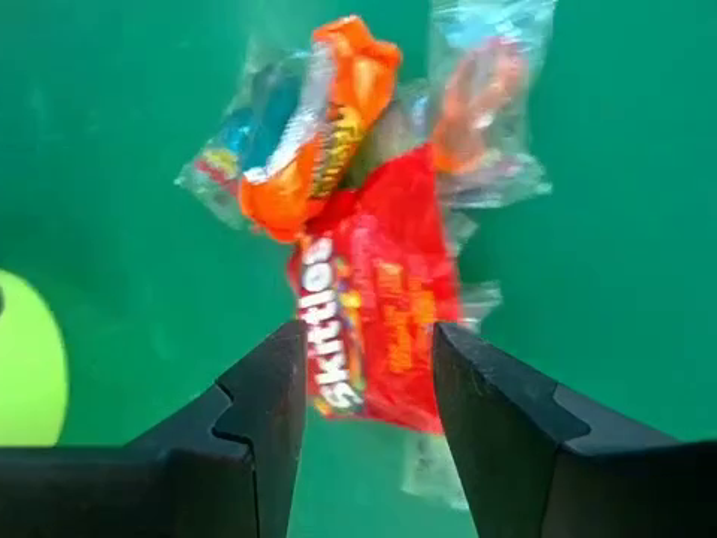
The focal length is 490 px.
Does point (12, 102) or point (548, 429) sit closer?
point (548, 429)

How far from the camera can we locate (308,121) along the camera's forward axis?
16.4 cm

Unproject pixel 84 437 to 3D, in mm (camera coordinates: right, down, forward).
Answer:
(-125, 77, 216)

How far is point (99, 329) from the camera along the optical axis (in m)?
0.21

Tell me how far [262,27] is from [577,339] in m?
0.17

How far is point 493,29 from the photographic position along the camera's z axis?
0.16m

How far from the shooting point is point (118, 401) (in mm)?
211

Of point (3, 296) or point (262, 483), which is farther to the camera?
point (3, 296)

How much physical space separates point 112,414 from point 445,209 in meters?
0.17

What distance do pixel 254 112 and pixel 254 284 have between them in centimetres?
6.6

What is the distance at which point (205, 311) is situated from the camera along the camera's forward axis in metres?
0.20

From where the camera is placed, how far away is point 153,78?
21.1cm

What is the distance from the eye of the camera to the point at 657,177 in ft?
0.50

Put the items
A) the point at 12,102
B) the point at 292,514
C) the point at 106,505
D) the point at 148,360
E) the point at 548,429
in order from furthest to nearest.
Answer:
the point at 12,102
the point at 148,360
the point at 292,514
the point at 548,429
the point at 106,505

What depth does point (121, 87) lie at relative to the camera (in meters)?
0.22

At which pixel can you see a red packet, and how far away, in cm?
(375, 322), 15.2 cm

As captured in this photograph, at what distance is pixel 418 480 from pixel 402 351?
54 millimetres

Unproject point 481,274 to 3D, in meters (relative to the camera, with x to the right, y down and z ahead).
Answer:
(0.041, 0.002, 0.167)

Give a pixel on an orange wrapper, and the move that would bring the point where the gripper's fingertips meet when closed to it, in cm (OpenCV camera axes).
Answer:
[323,120], offset (-1.7, -6.8, 5.3)
